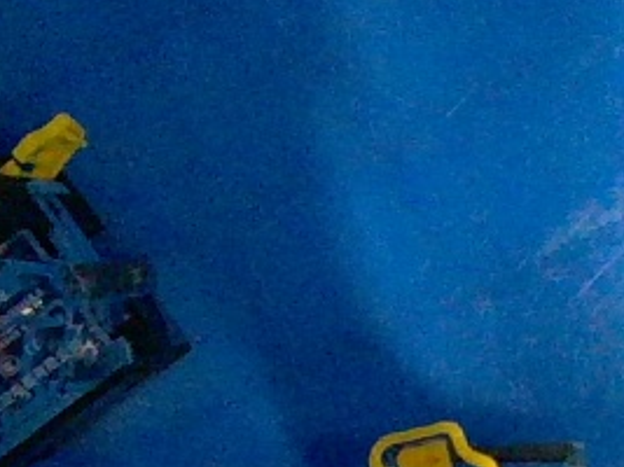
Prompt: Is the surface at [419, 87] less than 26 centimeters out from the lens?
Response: yep

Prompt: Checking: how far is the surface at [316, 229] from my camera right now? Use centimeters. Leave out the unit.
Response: 14.9

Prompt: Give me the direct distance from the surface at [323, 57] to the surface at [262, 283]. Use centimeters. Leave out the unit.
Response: 3.8

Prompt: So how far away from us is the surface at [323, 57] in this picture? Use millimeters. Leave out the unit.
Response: 154

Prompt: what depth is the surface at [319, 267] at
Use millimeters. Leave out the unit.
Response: 148

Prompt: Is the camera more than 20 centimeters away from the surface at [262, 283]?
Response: nope

